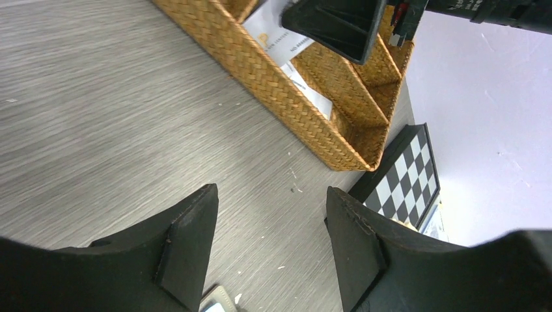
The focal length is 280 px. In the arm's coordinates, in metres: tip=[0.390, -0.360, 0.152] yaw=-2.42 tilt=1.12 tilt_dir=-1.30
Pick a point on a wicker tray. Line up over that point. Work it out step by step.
Wicker tray: at (357, 102)
Where the gripper would land: (171, 185)
Offset right in the picture ≈ 0.230 m
Offset up in the picture ≈ 0.108 m
Picture right, in the arm's axes = (cos(yaw), sin(yaw)) = (cos(-2.42), sin(-2.42)) = (-0.751, -0.661)
Picture up, in the arm's axes = (-sin(yaw), cos(yaw)) = (0.661, -0.751)
Move = offset right · picture right + offset up · picture up = 0.230 · (-0.751, -0.661) + 0.108 · (0.661, -0.751) = (-0.101, -0.233) m
Target = tip + move = (0.390, -0.360) + (-0.101, -0.233) = (0.289, -0.593) m
Distance to move = √((-0.101)² + (-0.233)²) = 0.254 m
Already lined up (within 0.02 m)? 0.254 ≥ 0.02, so no
